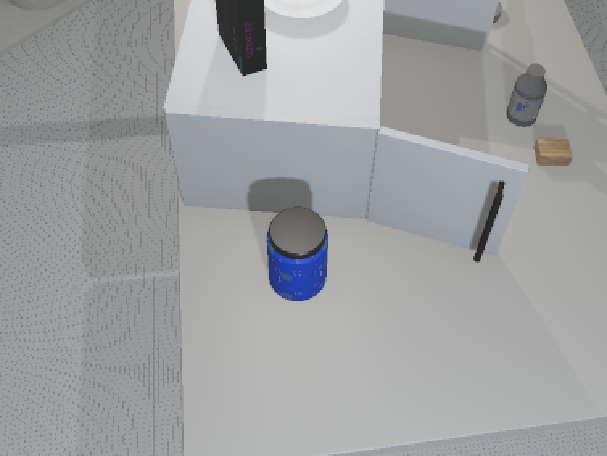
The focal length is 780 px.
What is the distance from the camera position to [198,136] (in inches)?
43.68

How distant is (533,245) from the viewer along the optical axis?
1219 millimetres

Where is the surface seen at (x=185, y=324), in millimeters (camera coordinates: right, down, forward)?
(-167, 138, 1145)

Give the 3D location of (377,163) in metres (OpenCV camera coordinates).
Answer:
(0.107, -0.093, 1.114)

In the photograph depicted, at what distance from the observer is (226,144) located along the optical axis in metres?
1.119

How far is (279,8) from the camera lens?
1176mm

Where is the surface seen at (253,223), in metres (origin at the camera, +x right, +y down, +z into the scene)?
(-0.078, -0.008, 1.241)

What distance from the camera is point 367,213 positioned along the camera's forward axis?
4.047ft

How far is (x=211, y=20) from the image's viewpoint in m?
1.178

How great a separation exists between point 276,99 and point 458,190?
0.290 metres

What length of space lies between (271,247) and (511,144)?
509 millimetres

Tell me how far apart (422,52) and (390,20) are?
86mm

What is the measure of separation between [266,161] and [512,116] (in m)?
0.481

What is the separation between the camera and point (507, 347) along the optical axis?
112.3 cm

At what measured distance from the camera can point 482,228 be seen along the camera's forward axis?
1.156 metres

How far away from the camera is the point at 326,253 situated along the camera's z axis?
43.17 inches
